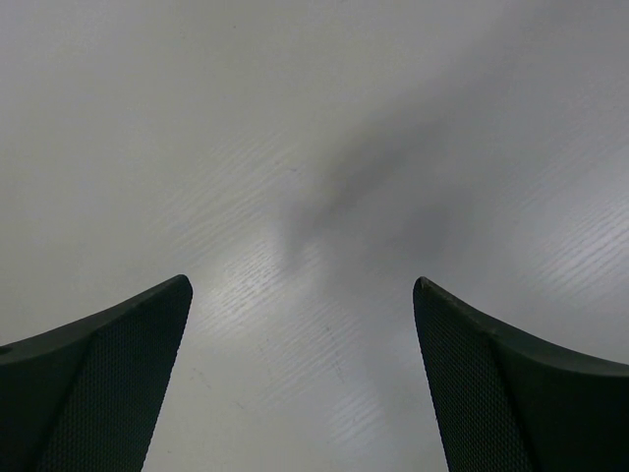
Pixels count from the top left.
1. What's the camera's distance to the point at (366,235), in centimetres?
Maybe 27.9 centimetres.
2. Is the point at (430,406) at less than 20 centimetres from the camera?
No
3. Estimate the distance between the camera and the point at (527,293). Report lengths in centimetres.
That's 27.4 centimetres.
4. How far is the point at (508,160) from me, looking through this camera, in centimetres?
Looks like 26.6 centimetres.
